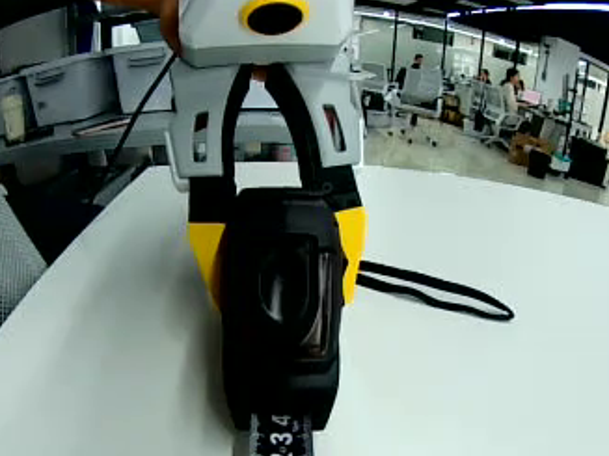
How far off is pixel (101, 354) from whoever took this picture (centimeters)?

Somewhere near 18.5 centimeters.

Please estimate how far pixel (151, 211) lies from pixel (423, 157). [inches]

Roughly 145.7 inches.

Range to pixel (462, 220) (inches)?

Approximately 15.1 inches.

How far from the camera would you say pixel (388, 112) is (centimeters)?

Depth: 435.2 centimeters.

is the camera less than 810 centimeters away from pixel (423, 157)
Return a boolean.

true

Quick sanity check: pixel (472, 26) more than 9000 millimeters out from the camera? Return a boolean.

false

